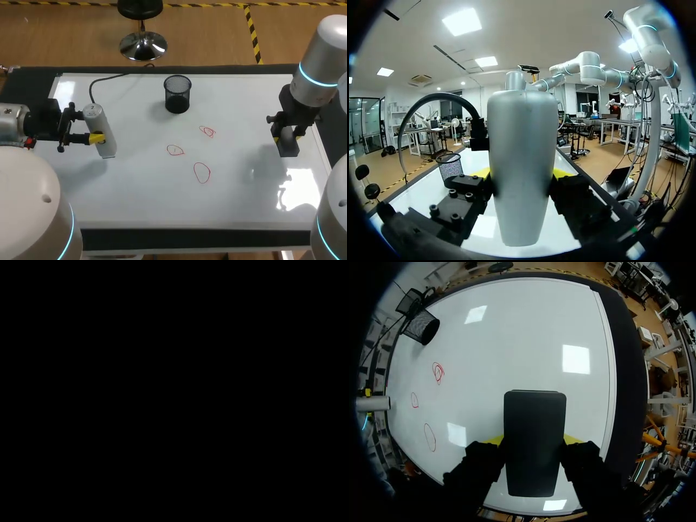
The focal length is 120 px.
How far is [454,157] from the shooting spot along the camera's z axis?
0.33 m

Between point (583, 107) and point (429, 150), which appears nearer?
point (429, 150)

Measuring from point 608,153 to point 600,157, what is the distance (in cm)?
35.9

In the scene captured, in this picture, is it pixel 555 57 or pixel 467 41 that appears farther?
pixel 555 57

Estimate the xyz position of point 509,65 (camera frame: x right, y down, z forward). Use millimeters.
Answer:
(-423, -2063, 3445)

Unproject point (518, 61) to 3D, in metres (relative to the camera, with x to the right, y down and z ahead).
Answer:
(-0.142, -2.056, 3.233)

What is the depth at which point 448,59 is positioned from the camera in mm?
2235

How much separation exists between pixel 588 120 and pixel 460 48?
4744 mm

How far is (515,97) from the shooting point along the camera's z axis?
69 millimetres

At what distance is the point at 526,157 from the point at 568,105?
215.62 inches

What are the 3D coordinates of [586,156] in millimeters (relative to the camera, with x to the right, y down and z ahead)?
(1462, 676, 2245)

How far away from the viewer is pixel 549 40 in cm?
203.1

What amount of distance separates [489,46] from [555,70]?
2.25 meters

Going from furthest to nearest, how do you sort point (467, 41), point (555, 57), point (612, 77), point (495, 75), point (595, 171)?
1. point (495, 75)
2. point (555, 57)
3. point (467, 41)
4. point (595, 171)
5. point (612, 77)

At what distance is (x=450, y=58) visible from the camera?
2.25m

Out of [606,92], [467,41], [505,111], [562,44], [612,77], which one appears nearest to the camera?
[505,111]

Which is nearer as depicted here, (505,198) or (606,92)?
(505,198)

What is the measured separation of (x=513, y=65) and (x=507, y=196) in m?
4.06

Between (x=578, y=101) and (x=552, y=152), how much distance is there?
18.695 ft

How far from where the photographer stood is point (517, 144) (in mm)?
71

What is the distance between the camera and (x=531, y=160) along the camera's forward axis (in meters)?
0.07

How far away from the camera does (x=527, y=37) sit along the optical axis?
1.97 m

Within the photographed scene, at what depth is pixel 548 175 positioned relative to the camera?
8.1 centimetres
